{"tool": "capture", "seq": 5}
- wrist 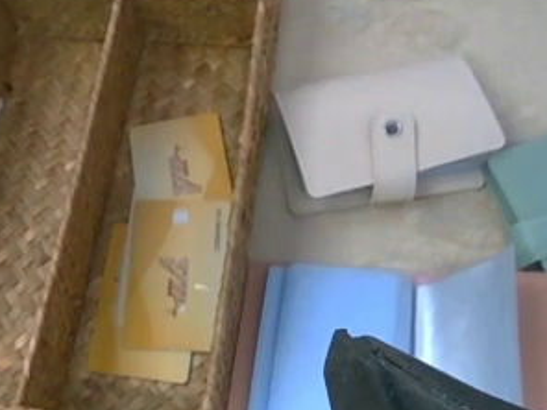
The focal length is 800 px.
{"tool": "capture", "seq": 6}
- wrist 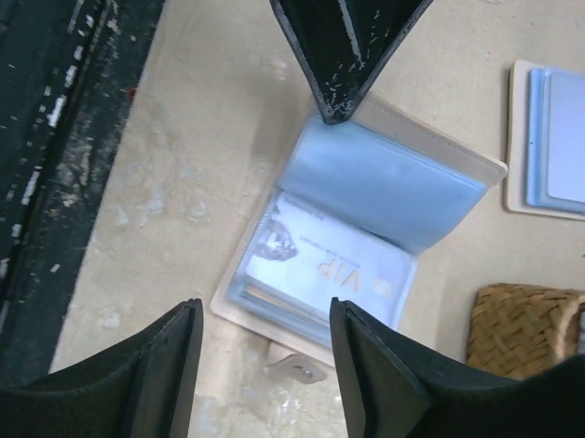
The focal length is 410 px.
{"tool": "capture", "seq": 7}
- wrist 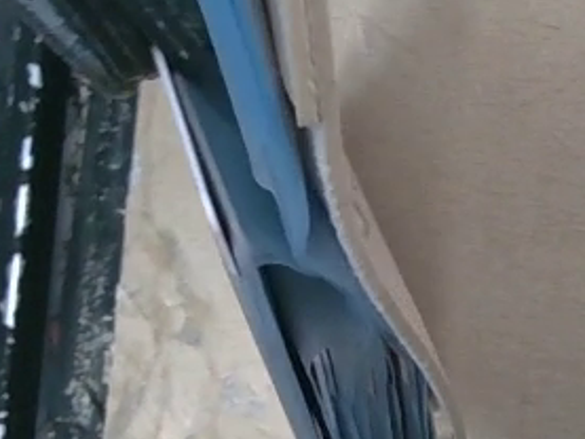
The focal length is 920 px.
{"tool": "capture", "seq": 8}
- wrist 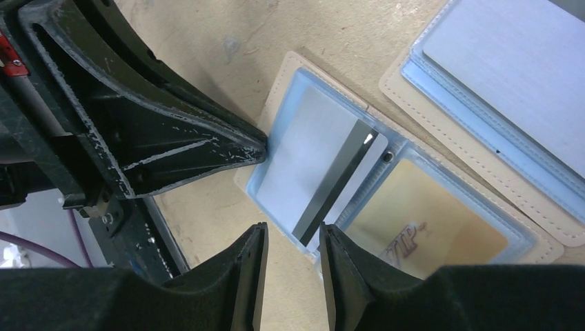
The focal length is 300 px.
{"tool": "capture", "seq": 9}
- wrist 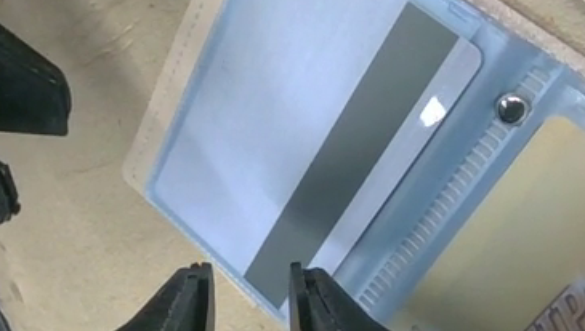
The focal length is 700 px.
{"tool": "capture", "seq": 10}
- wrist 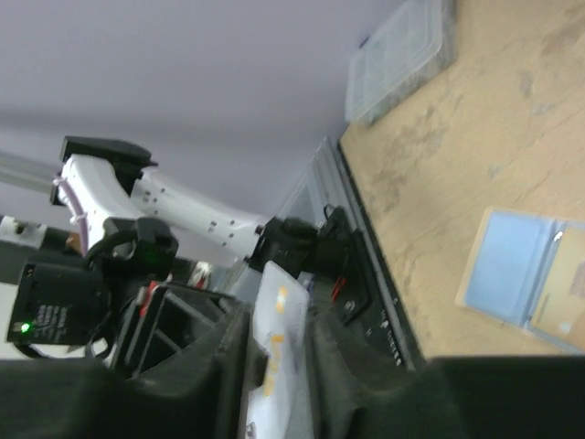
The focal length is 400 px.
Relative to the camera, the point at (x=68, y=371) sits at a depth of 1.3 inches.
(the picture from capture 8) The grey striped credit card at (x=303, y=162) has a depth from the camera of 7.4 inches.
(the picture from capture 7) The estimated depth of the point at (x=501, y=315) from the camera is 6.6 inches.
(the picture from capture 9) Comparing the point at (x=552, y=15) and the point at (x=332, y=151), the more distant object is the point at (x=332, y=151).
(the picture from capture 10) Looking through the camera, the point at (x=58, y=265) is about 11.0 inches away.
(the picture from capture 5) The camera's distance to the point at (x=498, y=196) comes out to 17.8 inches.
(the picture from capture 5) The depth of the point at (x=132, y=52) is 18.8 inches.
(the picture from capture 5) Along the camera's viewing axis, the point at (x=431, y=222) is 17.8 inches out.
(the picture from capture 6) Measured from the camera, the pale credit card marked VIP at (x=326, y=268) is 8.8 inches away.
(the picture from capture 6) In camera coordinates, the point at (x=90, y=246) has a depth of 8.6 inches.
